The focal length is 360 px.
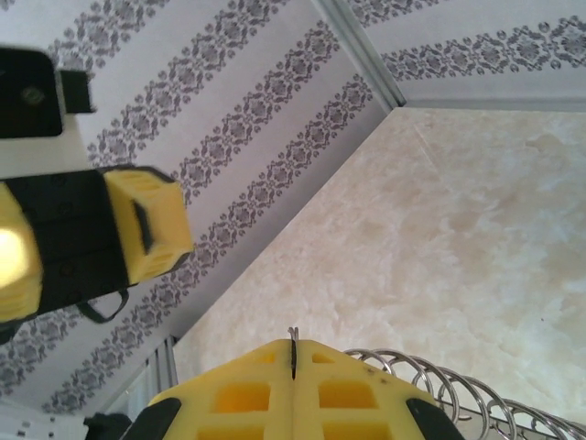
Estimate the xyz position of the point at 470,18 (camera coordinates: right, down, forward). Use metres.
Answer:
(0.259, -0.300, 0.521)

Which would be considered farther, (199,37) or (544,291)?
(199,37)

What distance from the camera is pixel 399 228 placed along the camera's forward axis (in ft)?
1.764

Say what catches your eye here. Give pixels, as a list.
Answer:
- keyring [429,375]

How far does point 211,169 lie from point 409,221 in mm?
404

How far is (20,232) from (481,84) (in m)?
0.678

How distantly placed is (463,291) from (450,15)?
0.419 meters

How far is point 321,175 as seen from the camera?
82.2 cm

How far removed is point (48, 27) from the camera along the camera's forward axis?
56.0 centimetres

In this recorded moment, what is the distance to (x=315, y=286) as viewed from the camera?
22.89 inches

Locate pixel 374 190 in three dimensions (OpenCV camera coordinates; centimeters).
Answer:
(14.4, -6.0, 64.1)

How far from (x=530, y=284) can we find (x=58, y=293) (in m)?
0.404

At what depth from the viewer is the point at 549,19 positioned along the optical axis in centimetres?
43.9

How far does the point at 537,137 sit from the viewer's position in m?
0.475

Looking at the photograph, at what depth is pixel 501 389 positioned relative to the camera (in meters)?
0.320

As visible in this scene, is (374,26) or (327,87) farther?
(327,87)

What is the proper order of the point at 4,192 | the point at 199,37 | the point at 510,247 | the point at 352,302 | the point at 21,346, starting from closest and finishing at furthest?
the point at 4,192, the point at 510,247, the point at 352,302, the point at 199,37, the point at 21,346

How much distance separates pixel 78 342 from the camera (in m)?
0.725
